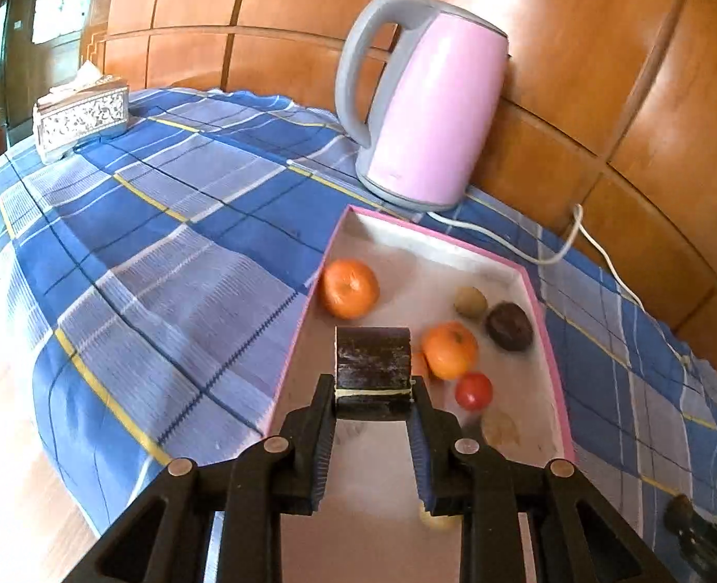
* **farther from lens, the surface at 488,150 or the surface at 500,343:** The surface at 488,150.
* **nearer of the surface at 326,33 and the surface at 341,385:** The surface at 341,385.
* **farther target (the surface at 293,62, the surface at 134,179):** The surface at 293,62.
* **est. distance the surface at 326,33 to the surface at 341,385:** 61.3 centimeters.
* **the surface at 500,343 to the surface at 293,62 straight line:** 61.5 centimeters.
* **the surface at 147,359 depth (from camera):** 16.5 centimeters.
